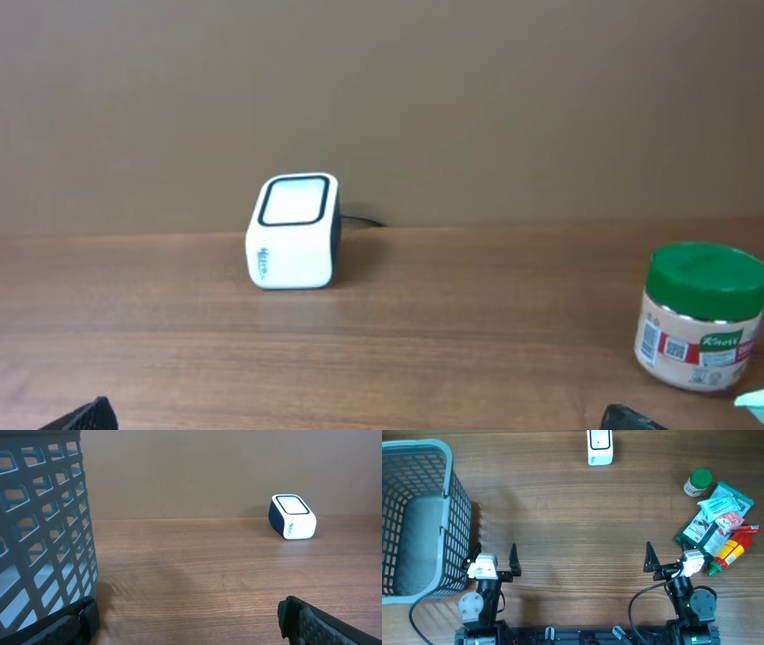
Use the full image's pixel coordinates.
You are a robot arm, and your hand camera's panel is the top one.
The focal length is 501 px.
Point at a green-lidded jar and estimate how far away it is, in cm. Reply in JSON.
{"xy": [701, 316], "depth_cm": 30.7}
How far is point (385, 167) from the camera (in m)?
0.61
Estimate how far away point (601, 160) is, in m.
0.56
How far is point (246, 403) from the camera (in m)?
0.38
